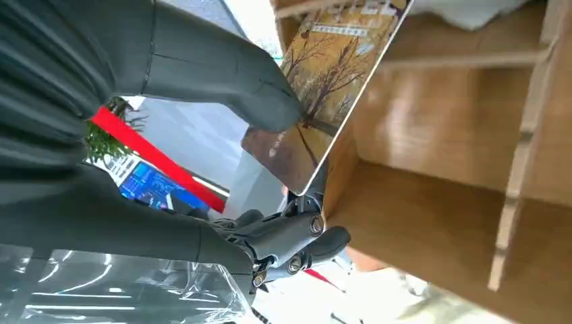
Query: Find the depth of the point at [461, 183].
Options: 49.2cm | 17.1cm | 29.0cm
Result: 17.1cm
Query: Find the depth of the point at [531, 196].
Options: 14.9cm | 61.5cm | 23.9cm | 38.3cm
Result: 14.9cm
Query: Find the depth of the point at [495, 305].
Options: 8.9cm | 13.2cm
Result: 13.2cm
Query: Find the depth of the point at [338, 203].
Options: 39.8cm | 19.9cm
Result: 19.9cm
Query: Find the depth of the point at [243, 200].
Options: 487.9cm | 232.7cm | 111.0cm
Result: 111.0cm
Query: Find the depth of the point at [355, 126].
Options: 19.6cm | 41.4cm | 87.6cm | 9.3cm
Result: 19.6cm
